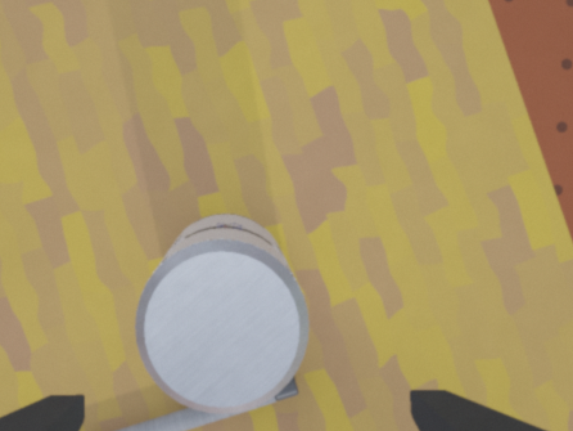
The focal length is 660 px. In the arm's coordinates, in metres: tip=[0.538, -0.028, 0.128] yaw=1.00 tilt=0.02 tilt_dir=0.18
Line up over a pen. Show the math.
Pen: pixel (159, 429)
Where the gripper would land: (241, 309)
Offset right in the image ≈ -0.044 m
Offset up in the image ≈ -0.089 m
Image right, in the arm's axes = (cos(yaw), sin(yaw)) = (cos(1.00), sin(1.00)) = (0.540, 0.841)
Image up, in the arm's axes = (-sin(yaw), cos(yaw)) = (-0.841, 0.540)
Move = offset right × image right + offset up × image up = -0.044 × (0.540, 0.841) + (-0.089) × (-0.841, 0.540) = (0.051, -0.085) m
New position = tip + move = (0.538, -0.028) + (0.051, -0.085) = (0.589, -0.113) m
Length of the move = √(0.051² + (-0.085)²) = 0.099 m
Lined up to begin with (within 0.02 m)? 0.099 ≥ 0.02, so no
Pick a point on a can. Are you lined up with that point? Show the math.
Can: pixel (222, 317)
Where the gripper would land: (241, 309)
Offset right in the image ≈ -0.007 m
Offset up in the image ≈ -0.002 m
Image right, in the arm's axes = (cos(yaw), sin(yaw)) = (cos(1.00), sin(1.00)) = (0.540, 0.841)
Image up, in the arm's axes = (-sin(yaw), cos(yaw)) = (-0.841, 0.540)
Move = offset right × image right + offset up × image up = -0.007 × (0.540, 0.841) + (-0.002) × (-0.841, 0.540) = (-0.002, -0.007) m
New position = tip + move = (0.538, -0.028) + (-0.002, -0.007) = (0.536, -0.035) m
Length of the move = √((-0.002)² + (-0.007)²) = 0.007 m
Lined up (within 0.02 m)? 0.007 < 0.02, so yes
